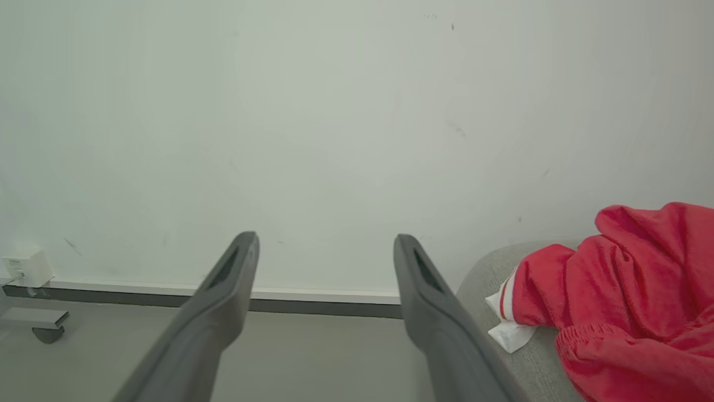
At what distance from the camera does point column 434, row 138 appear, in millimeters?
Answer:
624 millimeters.
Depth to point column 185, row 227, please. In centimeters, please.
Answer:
73.9 centimeters.
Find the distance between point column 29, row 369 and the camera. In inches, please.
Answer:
25.6 inches.
